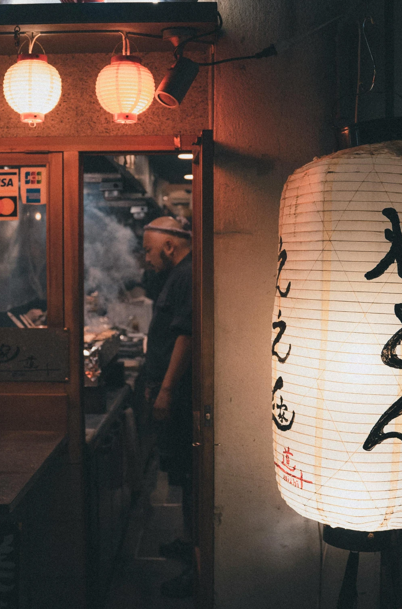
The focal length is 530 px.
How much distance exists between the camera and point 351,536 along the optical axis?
2846mm

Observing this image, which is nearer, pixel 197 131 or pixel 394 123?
pixel 394 123

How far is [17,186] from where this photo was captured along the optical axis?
12.7ft

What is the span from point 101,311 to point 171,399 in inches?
181

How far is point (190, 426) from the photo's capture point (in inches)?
211

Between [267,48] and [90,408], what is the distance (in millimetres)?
3493

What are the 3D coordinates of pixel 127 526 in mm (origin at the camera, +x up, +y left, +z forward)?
(-2608, 868, 6205)

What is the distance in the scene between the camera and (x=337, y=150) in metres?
3.16

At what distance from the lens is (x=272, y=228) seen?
374cm

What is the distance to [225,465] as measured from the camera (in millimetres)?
3811

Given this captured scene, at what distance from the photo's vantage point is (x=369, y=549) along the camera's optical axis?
2824 mm

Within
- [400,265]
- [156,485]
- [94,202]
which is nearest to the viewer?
[400,265]

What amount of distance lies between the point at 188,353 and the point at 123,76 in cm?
276

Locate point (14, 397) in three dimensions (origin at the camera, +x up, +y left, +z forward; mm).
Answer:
(-689, 1380, 3882)

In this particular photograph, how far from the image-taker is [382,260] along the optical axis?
253cm

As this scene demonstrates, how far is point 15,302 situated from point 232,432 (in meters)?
2.45

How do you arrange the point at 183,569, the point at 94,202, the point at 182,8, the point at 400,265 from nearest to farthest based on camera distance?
the point at 400,265
the point at 182,8
the point at 183,569
the point at 94,202

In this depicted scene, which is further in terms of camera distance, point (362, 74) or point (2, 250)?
point (2, 250)

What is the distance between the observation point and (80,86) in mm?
3751

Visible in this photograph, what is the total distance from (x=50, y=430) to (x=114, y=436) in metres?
1.52

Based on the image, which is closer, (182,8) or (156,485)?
(182,8)

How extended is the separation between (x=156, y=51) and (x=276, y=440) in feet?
9.10

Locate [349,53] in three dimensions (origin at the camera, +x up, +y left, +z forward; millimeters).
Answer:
(1692, -996, 3515)
